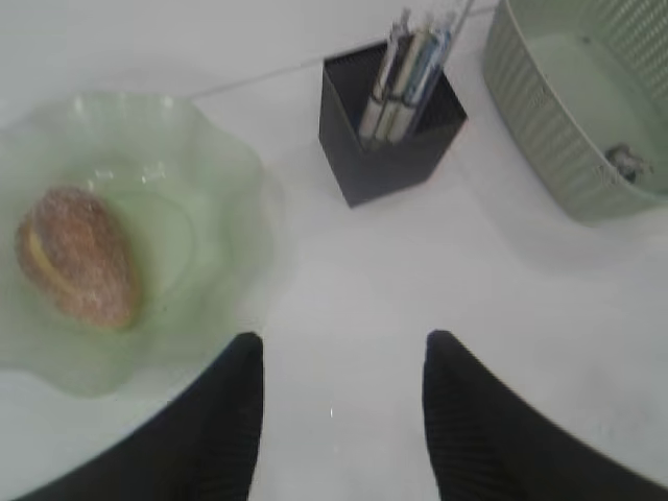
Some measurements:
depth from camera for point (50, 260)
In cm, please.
Depth: 32.9 cm.
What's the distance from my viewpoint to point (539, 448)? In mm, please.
It's 73 mm away.
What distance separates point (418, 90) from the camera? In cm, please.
About 33.7 cm from the camera.
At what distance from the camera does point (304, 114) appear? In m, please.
About 0.437 m.
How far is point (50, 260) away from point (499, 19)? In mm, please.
About 356 mm, straight-line.
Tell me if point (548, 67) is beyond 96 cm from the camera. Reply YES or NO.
NO.
